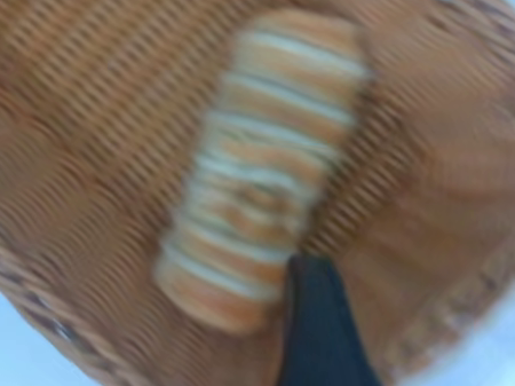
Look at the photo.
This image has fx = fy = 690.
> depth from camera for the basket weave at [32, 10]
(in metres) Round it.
0.35
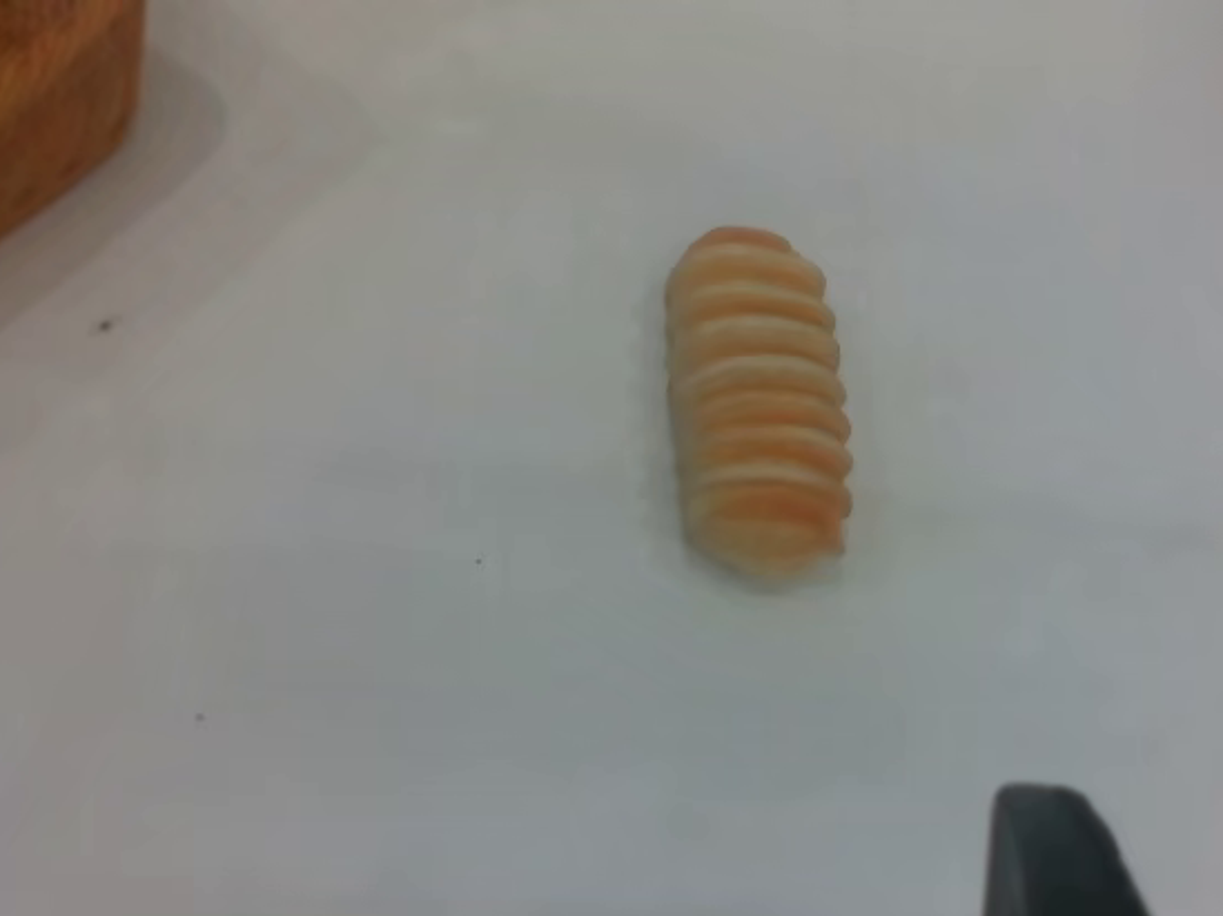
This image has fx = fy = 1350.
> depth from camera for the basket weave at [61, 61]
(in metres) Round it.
0.47
